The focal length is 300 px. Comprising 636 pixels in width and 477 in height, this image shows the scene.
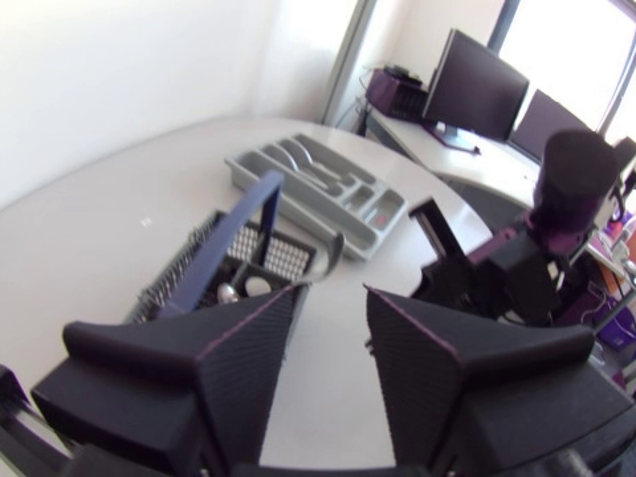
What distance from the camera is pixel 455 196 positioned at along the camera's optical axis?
914 millimetres

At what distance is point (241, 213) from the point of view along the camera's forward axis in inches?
9.48

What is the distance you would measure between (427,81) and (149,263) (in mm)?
2178

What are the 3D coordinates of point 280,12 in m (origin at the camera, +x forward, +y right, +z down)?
(0.787, -0.134, -0.745)

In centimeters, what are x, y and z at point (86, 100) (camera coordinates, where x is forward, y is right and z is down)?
(45.2, -50.4, -28.3)

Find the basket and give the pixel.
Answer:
(228, 259)

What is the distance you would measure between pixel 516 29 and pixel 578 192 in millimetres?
2346

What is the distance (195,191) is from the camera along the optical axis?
0.580 m

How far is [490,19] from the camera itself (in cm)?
144.6

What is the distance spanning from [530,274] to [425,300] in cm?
7.8

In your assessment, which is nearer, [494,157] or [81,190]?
[81,190]

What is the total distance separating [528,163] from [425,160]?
138.4 centimetres

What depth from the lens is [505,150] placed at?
5.865 ft

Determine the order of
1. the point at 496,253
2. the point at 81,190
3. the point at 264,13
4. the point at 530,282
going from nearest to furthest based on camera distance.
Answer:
the point at 530,282
the point at 496,253
the point at 81,190
the point at 264,13

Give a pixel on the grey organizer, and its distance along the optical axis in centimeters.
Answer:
(313, 186), 61.6 centimeters

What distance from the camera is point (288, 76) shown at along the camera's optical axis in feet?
3.505

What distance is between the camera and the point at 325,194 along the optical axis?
24.03 inches

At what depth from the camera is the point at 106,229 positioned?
0.436 m

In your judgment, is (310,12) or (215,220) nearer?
(215,220)
